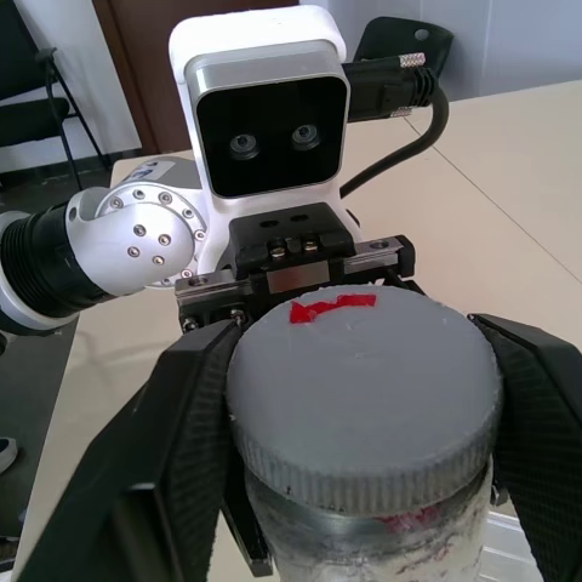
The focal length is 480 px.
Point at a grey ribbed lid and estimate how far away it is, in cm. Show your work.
Location: (365, 409)
Edge pixels: (228, 400), (500, 400)
Span in the image = 500 − 228 = 272 px
True span ≈ 4.4 cm
Depth = focal length × true span ÷ span in the image = 480 × 4.4 ÷ 272 = 7.8 cm
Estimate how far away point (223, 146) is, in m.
0.133
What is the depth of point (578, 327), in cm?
33.9
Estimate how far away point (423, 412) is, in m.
0.072
